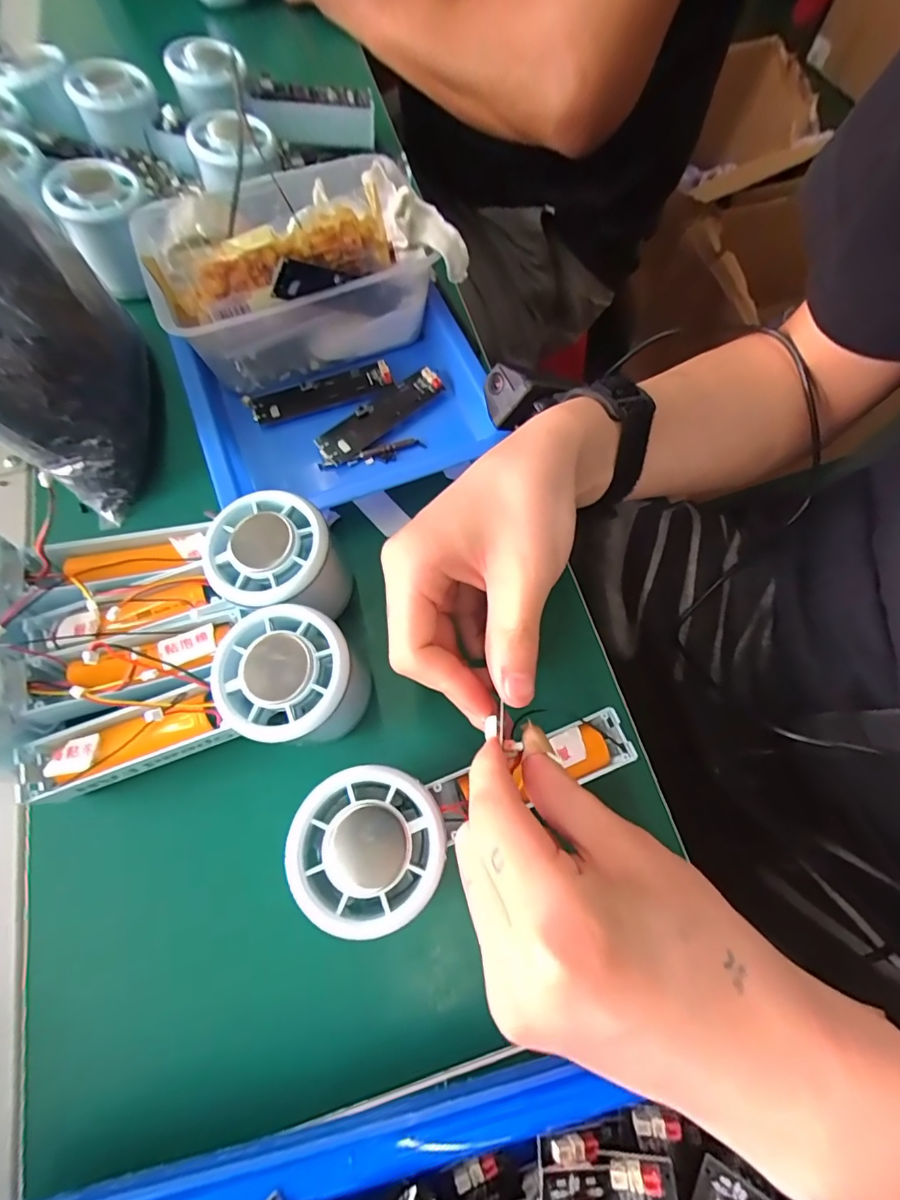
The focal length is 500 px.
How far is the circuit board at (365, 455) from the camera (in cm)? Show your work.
Edge pixels: (323, 470), (423, 442)
True size ~ 6.5 cm
Size in pixels = sqrt((423 - 323)**2 + (470 - 442)**2) = 104 px
Depth = focal length * true size / size in pixels = 500 * 6.5 / 104 = 31.2 cm
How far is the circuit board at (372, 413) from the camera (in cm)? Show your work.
Edge pixels: (321, 460), (438, 375)
True size ~ 9.2 cm
Size in pixels = sqrt((438 - 321)**2 + (460 - 375)**2) = 145 px
Depth = focal length * true size / size in pixels = 500 * 9.2 / 145 = 31.7 cm
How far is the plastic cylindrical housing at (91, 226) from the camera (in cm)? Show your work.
Edge pixels: (51, 168), (145, 296)
True size ~ 10.6 cm
Size in pixels = sqrt((145 - 51)**2 + (296 - 168)**2) = 159 px
Depth = focal length * true size / size in pixels = 500 * 10.6 / 159 = 33.3 cm
